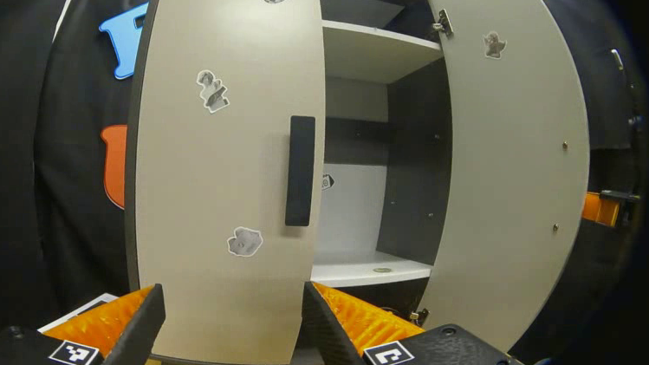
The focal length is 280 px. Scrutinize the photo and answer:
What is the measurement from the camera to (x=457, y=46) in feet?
1.190

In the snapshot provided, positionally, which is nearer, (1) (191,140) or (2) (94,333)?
(2) (94,333)

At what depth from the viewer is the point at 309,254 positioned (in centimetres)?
34.4

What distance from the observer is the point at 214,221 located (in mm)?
309

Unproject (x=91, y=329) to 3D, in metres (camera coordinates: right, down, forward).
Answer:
(-0.084, 0.071, 0.066)

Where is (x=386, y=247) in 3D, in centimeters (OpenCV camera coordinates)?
(15.7, 17.5, 64.6)

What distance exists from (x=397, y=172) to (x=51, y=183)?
940 mm

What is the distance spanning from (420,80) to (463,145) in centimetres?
19.7

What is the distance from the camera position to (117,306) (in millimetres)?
90

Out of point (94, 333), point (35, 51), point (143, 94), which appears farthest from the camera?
point (35, 51)

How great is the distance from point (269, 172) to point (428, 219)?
336mm

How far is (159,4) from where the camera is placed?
258 millimetres

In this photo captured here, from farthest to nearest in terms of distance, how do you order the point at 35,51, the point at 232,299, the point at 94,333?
the point at 35,51 > the point at 232,299 > the point at 94,333

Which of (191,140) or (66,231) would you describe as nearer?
(191,140)

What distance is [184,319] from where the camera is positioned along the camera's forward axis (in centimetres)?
30.9

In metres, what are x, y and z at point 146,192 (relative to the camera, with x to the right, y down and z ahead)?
(-0.210, 0.016, 0.282)

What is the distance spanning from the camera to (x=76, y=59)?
51.1 centimetres

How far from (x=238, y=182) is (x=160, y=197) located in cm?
9.9

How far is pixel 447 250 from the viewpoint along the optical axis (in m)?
0.426

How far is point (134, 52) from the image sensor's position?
23.61 inches

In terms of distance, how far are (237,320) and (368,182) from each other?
1.507 ft

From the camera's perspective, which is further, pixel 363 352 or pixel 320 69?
pixel 320 69

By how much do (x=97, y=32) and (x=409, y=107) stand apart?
95.8cm
